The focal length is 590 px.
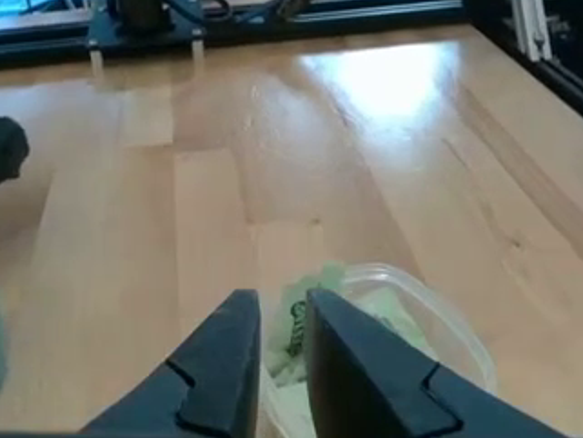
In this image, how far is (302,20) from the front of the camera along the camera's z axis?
2.097ft

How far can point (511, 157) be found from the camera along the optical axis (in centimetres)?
45.4

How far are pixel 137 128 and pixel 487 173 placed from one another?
0.914ft

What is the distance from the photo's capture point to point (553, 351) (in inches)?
12.22

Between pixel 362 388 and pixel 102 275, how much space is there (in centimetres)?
30.0

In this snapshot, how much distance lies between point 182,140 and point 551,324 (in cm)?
29.4

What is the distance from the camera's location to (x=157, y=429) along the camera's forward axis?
0.188 ft

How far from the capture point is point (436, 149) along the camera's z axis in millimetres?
461

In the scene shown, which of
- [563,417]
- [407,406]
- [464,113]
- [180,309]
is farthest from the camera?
[464,113]

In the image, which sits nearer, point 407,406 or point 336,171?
point 407,406

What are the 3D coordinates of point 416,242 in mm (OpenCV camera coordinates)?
(75, 15, 375)

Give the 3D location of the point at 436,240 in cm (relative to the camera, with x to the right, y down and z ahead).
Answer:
(8.7, 1.3, 37.7)

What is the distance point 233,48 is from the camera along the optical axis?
62.7 centimetres

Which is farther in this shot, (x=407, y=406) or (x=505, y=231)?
(x=505, y=231)

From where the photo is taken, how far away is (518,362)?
11.98 inches

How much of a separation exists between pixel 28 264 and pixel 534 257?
30.8cm

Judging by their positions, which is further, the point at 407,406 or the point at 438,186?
the point at 438,186

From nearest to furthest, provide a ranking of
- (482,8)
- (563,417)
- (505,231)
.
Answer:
(563,417) < (505,231) < (482,8)

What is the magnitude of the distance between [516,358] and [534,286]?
0.189 feet

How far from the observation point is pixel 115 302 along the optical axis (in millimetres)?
330

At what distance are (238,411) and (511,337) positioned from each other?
0.281 m

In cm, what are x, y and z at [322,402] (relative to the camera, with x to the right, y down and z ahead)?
(0.4, 2.9, 9.3)

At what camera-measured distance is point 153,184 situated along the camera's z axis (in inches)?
16.70
